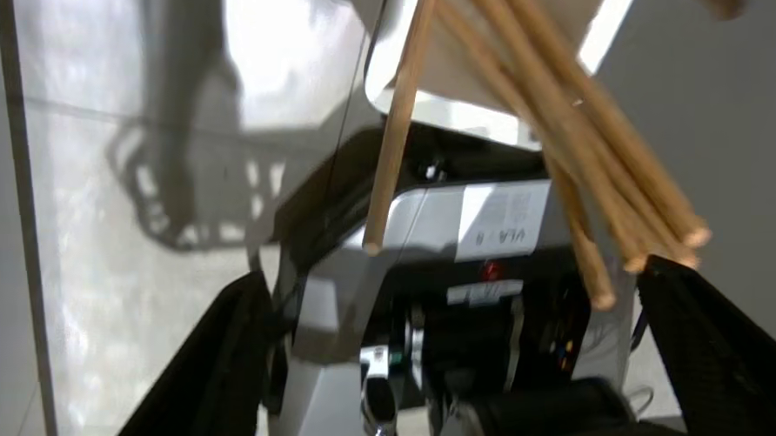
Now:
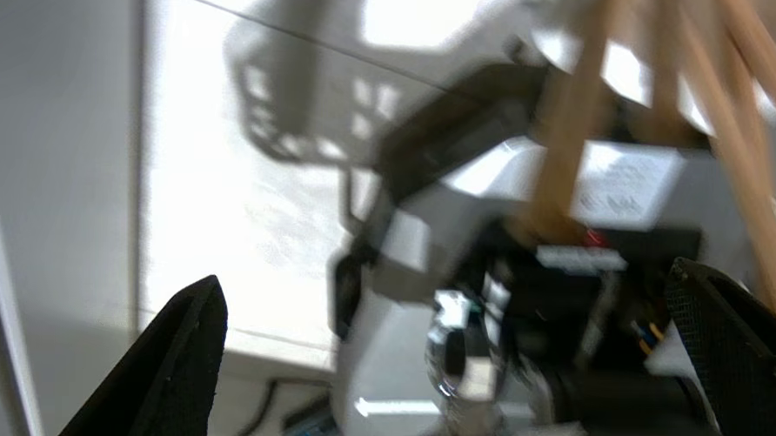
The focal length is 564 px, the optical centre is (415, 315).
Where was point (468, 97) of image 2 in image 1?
[354, 164]
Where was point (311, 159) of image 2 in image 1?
[213, 245]
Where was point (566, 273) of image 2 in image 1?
[470, 307]
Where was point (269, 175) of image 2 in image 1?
[172, 268]
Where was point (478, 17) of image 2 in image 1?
[343, 89]
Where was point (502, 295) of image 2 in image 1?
[421, 340]
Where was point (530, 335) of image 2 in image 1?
[455, 373]
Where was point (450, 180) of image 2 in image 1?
[352, 241]
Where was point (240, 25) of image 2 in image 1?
[122, 128]
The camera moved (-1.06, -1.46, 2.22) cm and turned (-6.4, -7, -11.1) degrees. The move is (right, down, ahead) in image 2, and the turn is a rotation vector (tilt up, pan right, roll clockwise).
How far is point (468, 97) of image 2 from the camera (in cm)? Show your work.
In image 1: (354, 164)
Lens distortion: small
With the camera's turn undone = (354, 164) rotated by (6.4, 7, 11.1) degrees = (459, 92)
Shift in x = 459 - 468 = -9 px, too small to triangulate
Estimated depth ~ 74.9 cm
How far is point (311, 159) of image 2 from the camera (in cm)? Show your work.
In image 1: (213, 245)
Lens distortion: small
With the camera's turn undone = (213, 245) rotated by (6.4, 7, 11.1) degrees = (307, 153)
Shift in y = 153 - 159 = -6 px, too small to triangulate
Estimated depth ~ 81.3 cm
